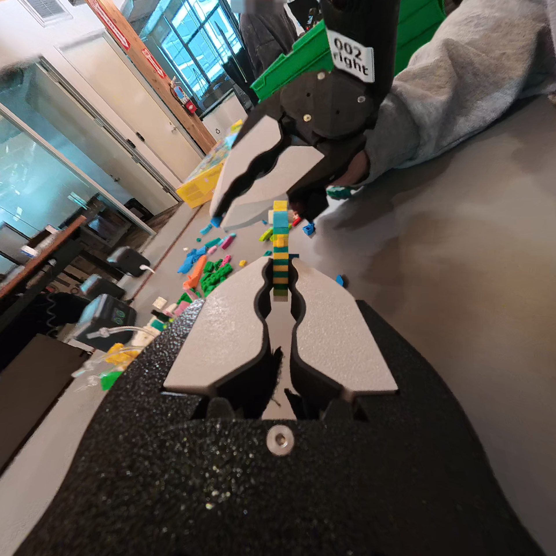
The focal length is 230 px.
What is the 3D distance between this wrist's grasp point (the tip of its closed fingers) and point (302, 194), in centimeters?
6.8

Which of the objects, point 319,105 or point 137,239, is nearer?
point 319,105

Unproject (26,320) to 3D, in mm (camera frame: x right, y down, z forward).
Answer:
(-1340, 225, 1243)

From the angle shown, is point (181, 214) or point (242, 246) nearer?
point (242, 246)

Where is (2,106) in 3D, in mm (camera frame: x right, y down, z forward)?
(-3159, -1962, 2672)

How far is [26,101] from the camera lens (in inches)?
124.80

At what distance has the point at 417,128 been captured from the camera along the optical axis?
218 millimetres

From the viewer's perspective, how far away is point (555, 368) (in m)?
0.105

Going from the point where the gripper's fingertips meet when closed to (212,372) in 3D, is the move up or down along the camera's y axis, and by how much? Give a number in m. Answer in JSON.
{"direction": "down", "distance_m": 0.037}

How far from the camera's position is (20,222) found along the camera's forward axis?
2770 millimetres

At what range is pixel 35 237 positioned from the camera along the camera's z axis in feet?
4.887

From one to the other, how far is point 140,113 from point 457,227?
17.621 ft

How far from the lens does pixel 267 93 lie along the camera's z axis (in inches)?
17.14

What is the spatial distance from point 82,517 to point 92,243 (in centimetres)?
445.9

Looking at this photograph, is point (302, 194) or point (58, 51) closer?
point (302, 194)

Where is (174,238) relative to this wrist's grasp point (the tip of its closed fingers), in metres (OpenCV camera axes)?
(-0.250, -0.086, 0.418)

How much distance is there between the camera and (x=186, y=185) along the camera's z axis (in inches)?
22.76

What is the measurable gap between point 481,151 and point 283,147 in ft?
0.576

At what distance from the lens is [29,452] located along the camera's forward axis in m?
0.309

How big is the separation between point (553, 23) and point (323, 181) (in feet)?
0.629

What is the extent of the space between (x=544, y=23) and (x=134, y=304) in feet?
1.954

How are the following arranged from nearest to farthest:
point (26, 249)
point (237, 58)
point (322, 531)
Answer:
point (322, 531) → point (26, 249) → point (237, 58)

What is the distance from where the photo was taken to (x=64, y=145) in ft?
12.647

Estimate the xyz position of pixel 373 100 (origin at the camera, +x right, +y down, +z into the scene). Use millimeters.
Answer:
(72, -133, 174)

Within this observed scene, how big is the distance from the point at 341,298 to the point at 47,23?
5449 millimetres

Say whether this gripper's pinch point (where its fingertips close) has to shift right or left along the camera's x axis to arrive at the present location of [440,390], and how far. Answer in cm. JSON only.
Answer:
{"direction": "right", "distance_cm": 4.4}

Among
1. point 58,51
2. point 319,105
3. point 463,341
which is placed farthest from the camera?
point 58,51
